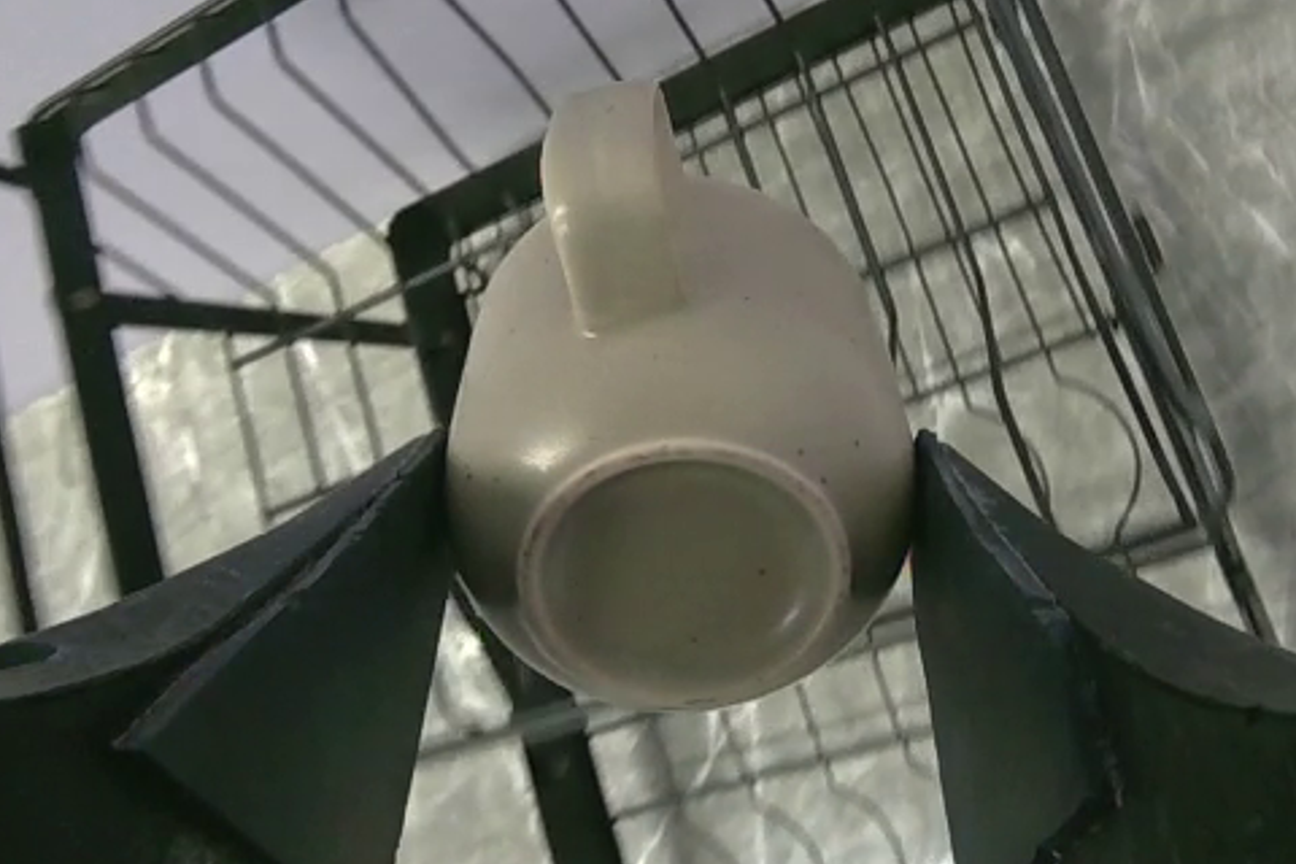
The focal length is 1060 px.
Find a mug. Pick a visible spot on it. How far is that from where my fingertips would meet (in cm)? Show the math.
Where the fingertips would meet: pixel (678, 466), depth ≈ 14.9 cm
Mug: pixel (681, 449), depth ≈ 11.6 cm
Ahead = object depth - fingertip depth = 11.6 - 14.9 = -3.3 cm
Right of the fingertips ≈ 0.2 cm
Down from the fingertips ≈ -0.6 cm
Straight-line distance = sqrt(ahead^2 + right^2 + down^2) = sqrt((-3.3)^2 + 0.2^2 + (-0.6)^2) = 3.4 cm
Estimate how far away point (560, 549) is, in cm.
12.2
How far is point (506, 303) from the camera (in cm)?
14.0
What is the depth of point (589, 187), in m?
0.118
